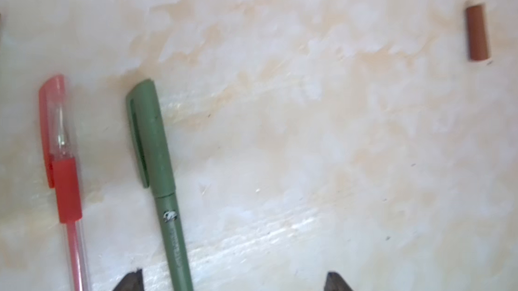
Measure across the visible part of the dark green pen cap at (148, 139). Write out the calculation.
Actual size: about 5.7 cm
Edges: (138, 84), (160, 197)
Apparent size = sqrt((160 - 138)^2 + (197 - 84)^2) = 115 px
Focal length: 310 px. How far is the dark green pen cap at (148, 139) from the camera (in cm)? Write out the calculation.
Distance = focal length * actual size / apparent size = 310 * 5.7 / 115 = 15.4 cm
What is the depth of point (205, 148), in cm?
18.5
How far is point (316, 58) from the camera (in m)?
0.210
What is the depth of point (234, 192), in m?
0.190
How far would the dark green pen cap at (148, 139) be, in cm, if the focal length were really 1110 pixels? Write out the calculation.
Distance = focal length * actual size / apparent size = 1110 * 5.7 / 115 = 55.0 cm
